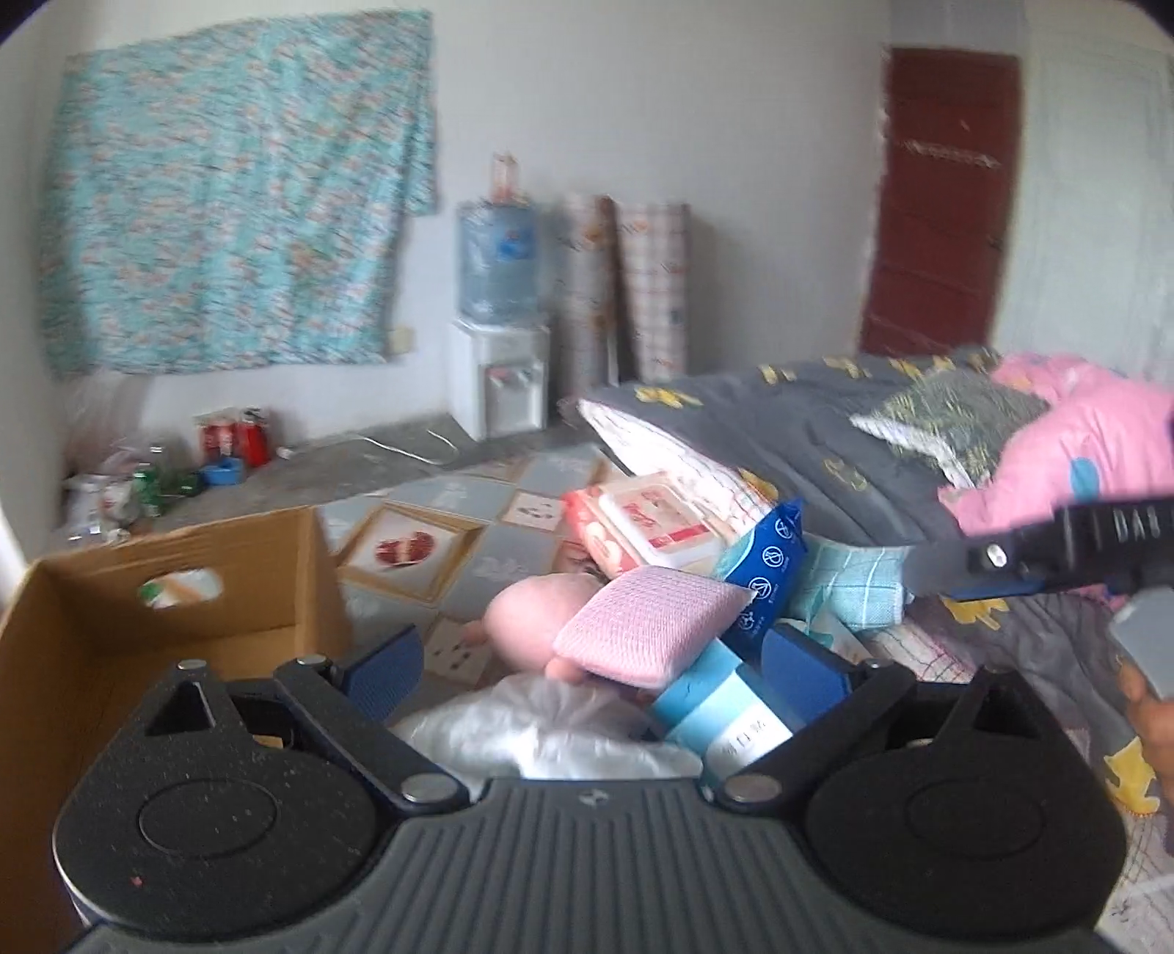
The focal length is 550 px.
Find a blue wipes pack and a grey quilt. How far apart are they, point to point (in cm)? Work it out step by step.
Blue wipes pack: at (764, 573), depth ≈ 36.2 cm
Grey quilt: at (808, 434), depth ≈ 67.8 cm
Difference in the image plane ≈ 21.3 cm
Depth difference = 67.8 - 36.2 = 31.6 cm
Straight-line distance = sqrt(difference in the image plane^2 + depth difference^2) = sqrt(21.3^2 + 31.6^2) = 38.1 cm
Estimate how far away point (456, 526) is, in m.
0.555
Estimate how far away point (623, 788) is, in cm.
6.1
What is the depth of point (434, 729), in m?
0.247
